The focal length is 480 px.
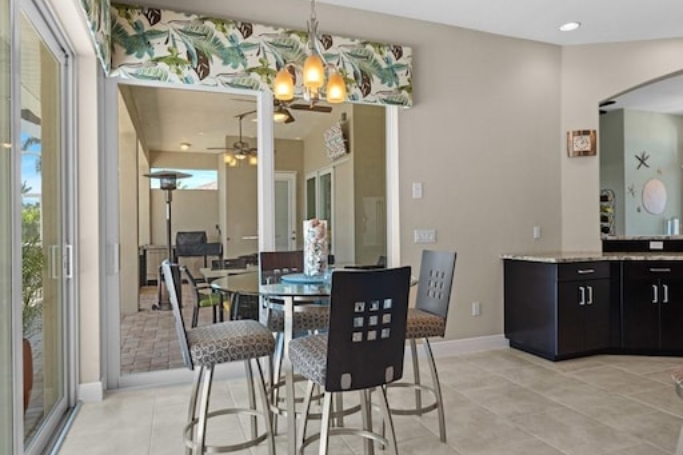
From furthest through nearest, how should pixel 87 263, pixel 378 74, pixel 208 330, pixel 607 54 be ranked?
1. pixel 607 54
2. pixel 378 74
3. pixel 87 263
4. pixel 208 330

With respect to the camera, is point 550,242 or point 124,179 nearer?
point 124,179

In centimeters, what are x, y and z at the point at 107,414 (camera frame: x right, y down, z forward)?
(-141, 112, 288)

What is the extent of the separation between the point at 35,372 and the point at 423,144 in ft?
10.4

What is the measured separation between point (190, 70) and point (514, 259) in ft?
10.1

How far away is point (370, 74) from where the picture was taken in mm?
3826

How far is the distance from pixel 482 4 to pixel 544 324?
2629 millimetres

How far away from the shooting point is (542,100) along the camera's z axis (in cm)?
457

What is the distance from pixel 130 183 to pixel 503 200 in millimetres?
3172

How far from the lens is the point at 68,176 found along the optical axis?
119 inches

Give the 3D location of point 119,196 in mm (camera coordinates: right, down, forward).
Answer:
(-1529, -211, 3304)

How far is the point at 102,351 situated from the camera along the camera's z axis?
3176mm

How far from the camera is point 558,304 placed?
3.86 metres

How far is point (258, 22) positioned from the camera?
11.7 ft

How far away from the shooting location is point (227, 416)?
112 inches

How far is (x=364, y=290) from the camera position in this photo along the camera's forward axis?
1.77 m

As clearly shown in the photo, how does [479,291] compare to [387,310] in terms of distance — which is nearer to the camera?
[387,310]

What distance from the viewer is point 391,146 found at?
13.4 feet

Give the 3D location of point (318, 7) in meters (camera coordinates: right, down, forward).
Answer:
(-0.18, -1.73, 3.77)

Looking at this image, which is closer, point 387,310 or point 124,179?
point 387,310

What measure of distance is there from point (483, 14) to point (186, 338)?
3.45 meters

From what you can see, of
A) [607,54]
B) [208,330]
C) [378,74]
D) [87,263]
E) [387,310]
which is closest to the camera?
[387,310]

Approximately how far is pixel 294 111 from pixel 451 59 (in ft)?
4.83
